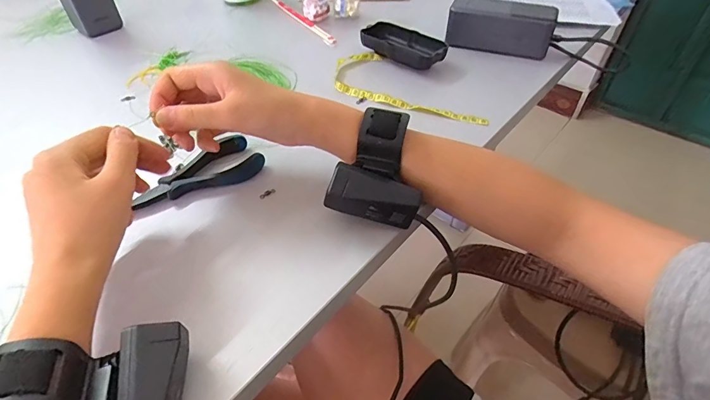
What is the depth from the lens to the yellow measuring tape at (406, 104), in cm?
46.3
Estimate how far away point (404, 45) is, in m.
0.488
